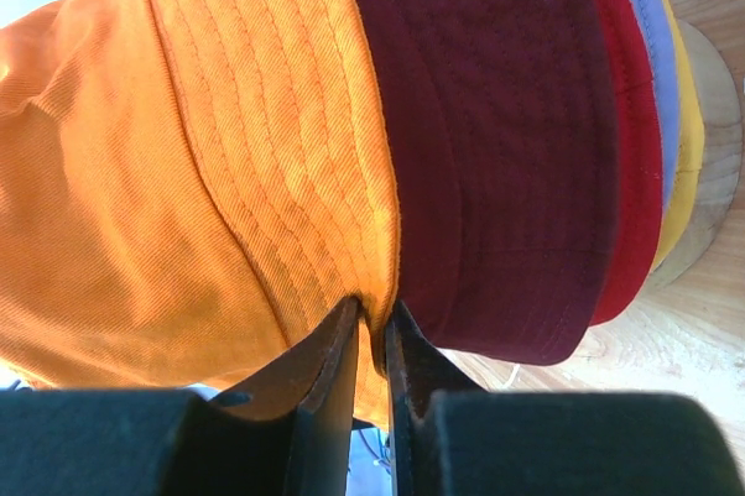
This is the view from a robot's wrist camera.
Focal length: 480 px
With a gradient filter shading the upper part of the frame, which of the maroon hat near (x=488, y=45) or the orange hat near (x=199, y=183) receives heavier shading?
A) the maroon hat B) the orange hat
A
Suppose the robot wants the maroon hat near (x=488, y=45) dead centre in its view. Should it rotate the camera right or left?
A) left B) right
B
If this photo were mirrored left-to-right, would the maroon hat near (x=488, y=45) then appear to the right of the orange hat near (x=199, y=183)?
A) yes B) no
B
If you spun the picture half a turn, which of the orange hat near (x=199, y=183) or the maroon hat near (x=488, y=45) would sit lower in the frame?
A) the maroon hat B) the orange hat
A
